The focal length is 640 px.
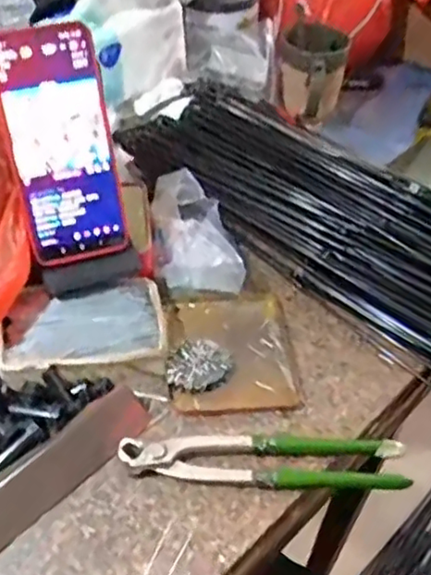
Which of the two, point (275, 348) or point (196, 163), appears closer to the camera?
point (275, 348)

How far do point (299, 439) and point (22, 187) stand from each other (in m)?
0.277

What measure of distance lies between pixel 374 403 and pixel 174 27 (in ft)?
1.594

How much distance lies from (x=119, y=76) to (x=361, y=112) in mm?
432

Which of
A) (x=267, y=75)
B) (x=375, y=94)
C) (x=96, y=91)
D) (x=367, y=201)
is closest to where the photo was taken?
(x=96, y=91)

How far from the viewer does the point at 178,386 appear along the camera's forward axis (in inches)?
19.31

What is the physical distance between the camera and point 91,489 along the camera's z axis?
42.7 centimetres

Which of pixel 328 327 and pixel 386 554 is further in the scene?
pixel 386 554

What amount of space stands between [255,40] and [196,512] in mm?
630

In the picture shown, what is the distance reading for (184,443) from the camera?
44.5cm

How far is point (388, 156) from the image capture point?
0.958m

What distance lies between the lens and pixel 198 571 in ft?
1.278

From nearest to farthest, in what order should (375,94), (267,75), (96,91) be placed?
1. (96,91)
2. (267,75)
3. (375,94)

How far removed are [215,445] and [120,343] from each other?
0.111 metres

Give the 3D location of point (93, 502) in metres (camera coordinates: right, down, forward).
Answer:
(-0.082, 0.146, 0.417)

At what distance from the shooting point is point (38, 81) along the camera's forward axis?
0.478 metres

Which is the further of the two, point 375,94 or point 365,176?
point 375,94

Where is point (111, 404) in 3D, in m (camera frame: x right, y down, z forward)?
(-0.077, 0.087, 0.464)

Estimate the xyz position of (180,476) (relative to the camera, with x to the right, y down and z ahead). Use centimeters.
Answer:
(-2.4, 13.2, 43.3)

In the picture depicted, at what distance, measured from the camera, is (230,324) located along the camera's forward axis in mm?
545

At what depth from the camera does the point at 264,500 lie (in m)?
0.429

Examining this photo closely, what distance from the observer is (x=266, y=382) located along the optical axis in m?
0.505

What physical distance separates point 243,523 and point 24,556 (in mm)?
146
